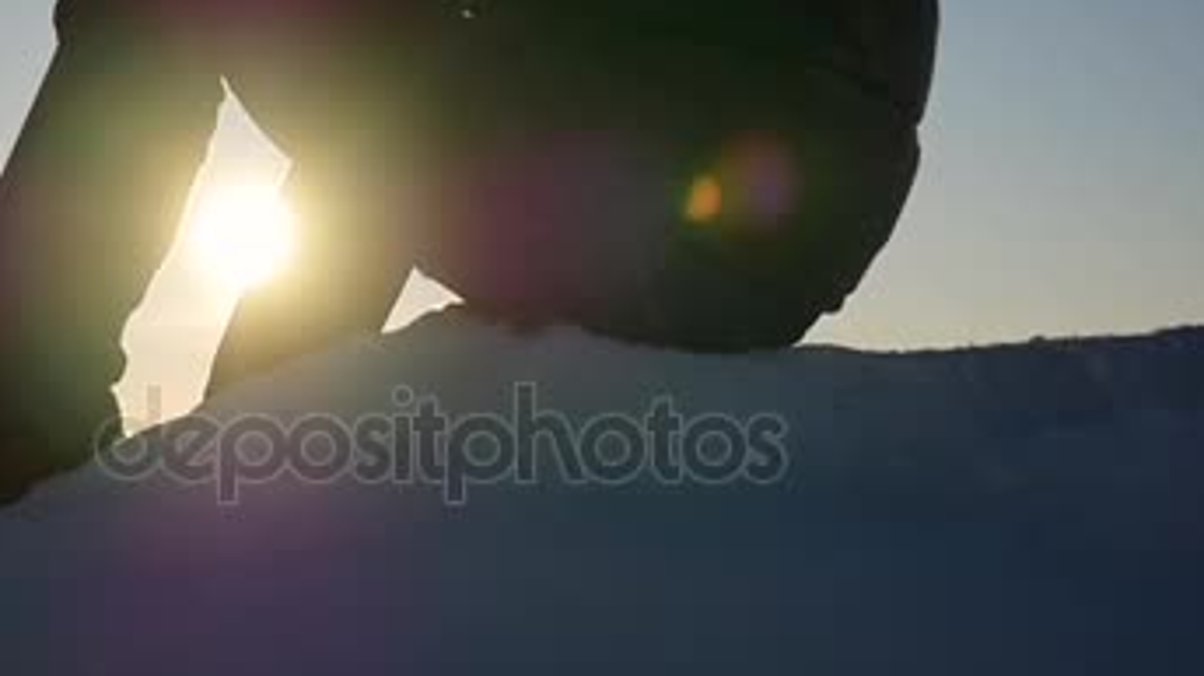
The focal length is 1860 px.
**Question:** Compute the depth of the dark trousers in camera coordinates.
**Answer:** 1.62 metres

